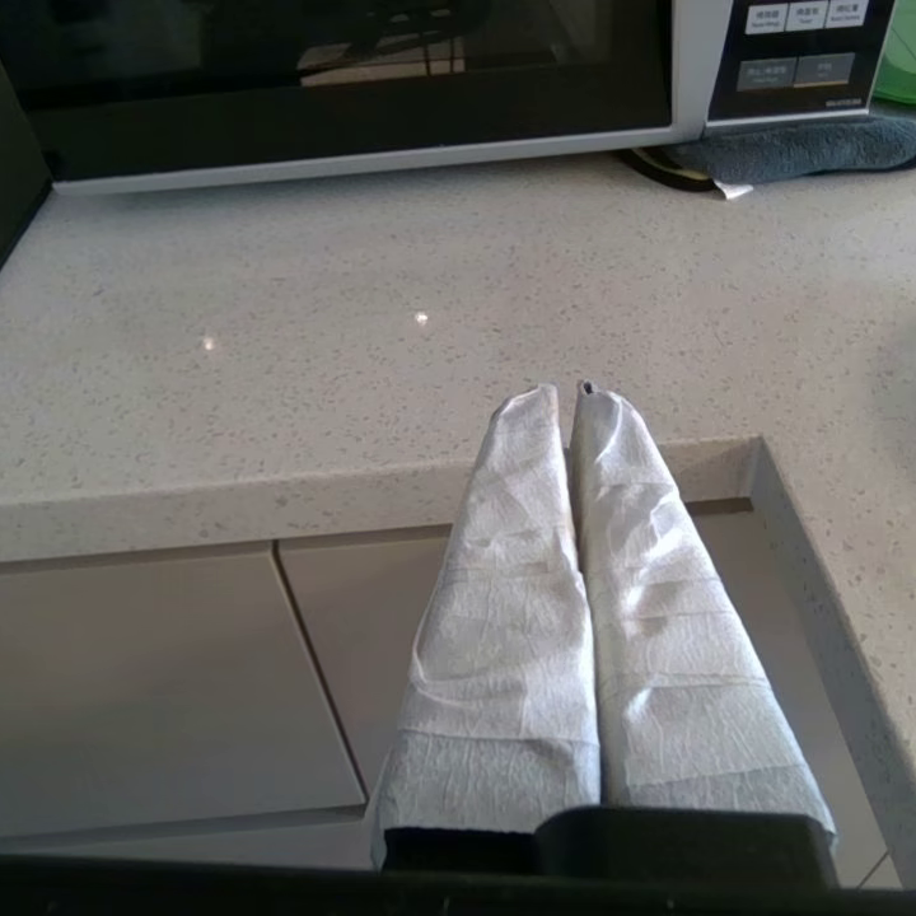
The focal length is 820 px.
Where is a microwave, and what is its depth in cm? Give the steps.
Pixel: (181, 93)
Endpoints: (17, 96), (870, 96)
Span in the image = 870 - 17 = 853 px
Actual span ≈ 48.3 cm
Depth = focal length · actual span / span in the image = 820 · 48.3 / 853 = 46.4 cm
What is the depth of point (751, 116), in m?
0.48
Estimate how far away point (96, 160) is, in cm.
46.3
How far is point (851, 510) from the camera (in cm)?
31.7
